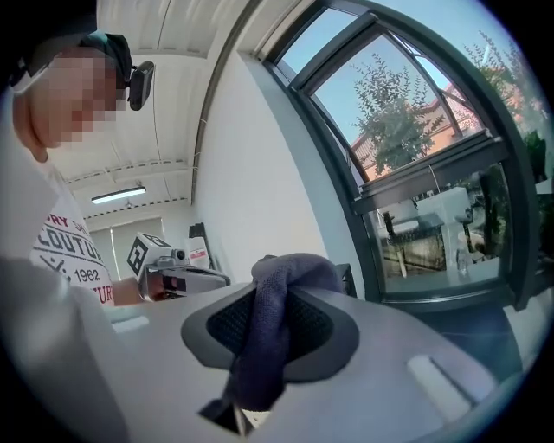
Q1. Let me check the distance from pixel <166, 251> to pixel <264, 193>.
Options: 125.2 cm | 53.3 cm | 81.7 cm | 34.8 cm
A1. 53.3 cm

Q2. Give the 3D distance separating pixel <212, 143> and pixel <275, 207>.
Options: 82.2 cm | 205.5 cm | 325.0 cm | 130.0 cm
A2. 130.0 cm

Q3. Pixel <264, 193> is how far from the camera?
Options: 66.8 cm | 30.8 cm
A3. 66.8 cm

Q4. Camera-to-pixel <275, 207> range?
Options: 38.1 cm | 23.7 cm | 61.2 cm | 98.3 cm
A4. 61.2 cm

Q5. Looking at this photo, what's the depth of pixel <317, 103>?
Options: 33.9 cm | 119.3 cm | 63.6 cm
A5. 63.6 cm

